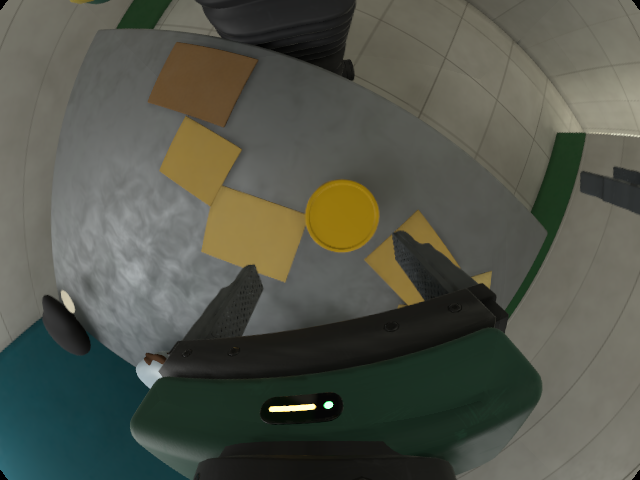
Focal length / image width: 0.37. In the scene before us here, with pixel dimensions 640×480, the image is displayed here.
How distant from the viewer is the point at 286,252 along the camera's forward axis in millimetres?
432

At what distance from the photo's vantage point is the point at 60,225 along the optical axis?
1.315 feet

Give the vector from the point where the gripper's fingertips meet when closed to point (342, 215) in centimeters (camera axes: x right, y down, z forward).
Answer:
(2.7, -5.2, 14.2)

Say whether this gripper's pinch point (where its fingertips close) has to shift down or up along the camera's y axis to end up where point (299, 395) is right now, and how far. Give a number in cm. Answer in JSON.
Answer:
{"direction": "down", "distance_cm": 1.8}

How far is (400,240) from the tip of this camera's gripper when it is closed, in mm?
61

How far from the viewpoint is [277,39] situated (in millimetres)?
325

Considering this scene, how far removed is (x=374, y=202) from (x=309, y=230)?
0.098 metres

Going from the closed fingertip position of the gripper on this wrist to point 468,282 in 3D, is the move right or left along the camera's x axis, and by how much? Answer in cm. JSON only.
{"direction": "right", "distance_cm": 6.0}

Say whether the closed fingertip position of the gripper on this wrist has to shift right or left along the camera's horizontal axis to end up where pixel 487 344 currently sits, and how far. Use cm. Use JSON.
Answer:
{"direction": "right", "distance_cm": 3.7}

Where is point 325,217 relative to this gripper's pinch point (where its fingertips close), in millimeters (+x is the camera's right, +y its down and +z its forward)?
(4, -49, 142)

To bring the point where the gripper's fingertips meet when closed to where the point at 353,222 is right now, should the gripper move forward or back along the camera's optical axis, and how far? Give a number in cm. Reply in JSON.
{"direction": "forward", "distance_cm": 14.5}

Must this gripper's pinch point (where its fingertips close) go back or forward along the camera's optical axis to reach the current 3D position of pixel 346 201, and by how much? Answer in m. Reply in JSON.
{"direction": "forward", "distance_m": 0.136}

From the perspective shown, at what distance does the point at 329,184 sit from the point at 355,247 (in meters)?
0.097

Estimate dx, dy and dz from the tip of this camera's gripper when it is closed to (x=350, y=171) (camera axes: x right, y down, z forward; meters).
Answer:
(0.048, -0.135, 0.208)

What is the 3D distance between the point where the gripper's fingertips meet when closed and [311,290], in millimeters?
288

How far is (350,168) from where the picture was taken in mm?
391

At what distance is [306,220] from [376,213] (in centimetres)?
9.8

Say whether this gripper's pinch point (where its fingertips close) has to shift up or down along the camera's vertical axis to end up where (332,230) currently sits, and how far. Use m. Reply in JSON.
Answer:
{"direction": "up", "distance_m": 0.031}

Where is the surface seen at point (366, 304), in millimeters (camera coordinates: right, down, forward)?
(96, 134, 473)

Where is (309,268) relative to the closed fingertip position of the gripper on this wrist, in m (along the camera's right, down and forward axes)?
(-0.024, 0.036, 0.261)
